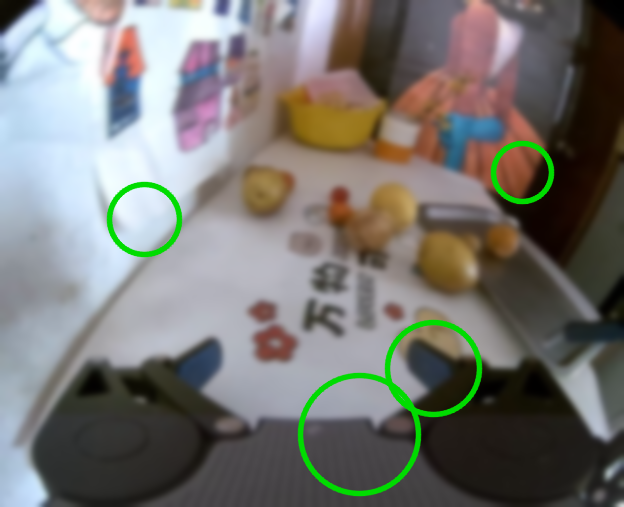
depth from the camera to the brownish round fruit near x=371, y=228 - 270 mm
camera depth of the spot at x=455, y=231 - 376 mm
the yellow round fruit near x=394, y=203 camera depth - 312 mm
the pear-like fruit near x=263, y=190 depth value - 288 mm
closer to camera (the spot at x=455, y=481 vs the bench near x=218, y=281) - the spot at x=455, y=481
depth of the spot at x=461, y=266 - 244 mm
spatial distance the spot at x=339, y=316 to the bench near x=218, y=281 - 104 mm
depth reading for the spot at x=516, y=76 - 596 mm
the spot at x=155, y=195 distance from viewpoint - 205 mm
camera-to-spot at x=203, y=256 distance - 253 mm
